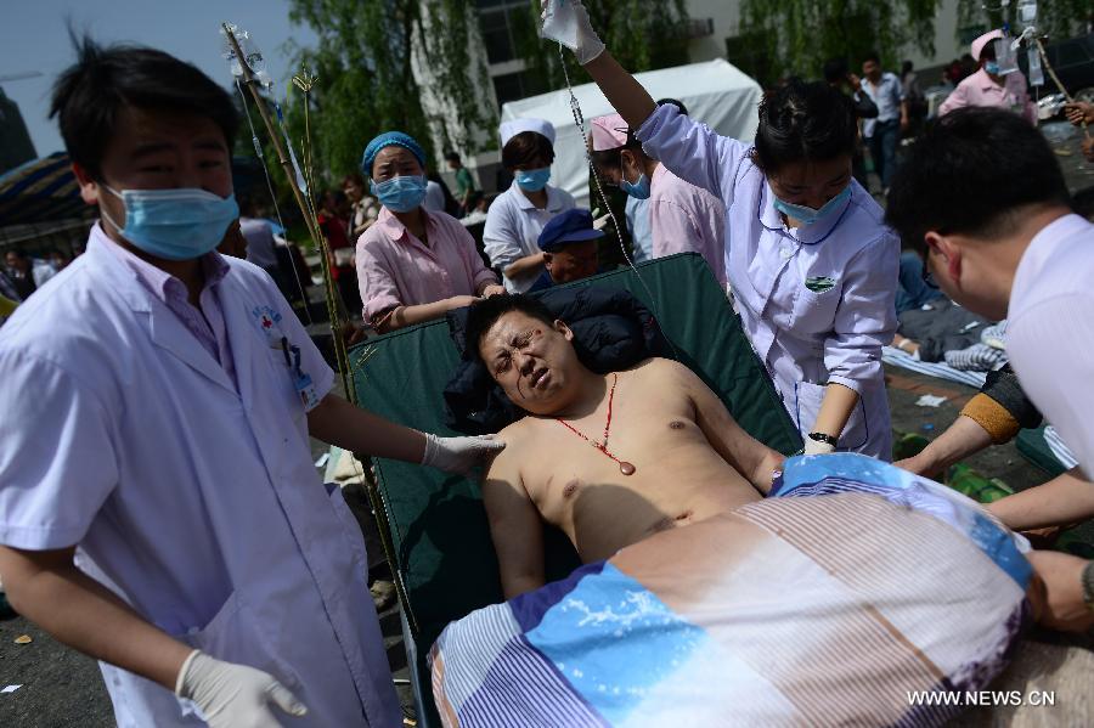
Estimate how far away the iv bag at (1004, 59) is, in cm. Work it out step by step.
Edge pixels: (1003, 38), (1007, 74)
Actual size ≈ 28.1 cm
Apparent size = √((1007 − 1003)² + (74 − 38)²) = 36 px
Focal length ≈ 760 px
Depth = focal length × actual size / apparent size = 760 × 28.1 / 36 = 593.2 cm
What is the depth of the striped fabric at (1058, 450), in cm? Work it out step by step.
Edge pixels: (1044, 427), (1073, 468)
Actual size ≈ 22.6 cm
Apparent size = √((1073 − 1044)² + (468 − 427)²) = 50 px
Depth = focal length × actual size / apparent size = 760 × 22.6 / 50 = 343.5 cm
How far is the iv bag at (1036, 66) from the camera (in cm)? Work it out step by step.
Edge pixels: (1033, 47), (1036, 86)
Actual size ≈ 27.2 cm
Apparent size = √((1036 − 1033)² + (86 − 47)²) = 39 px
Depth = focal length × actual size / apparent size = 760 × 27.2 / 39 = 530.1 cm
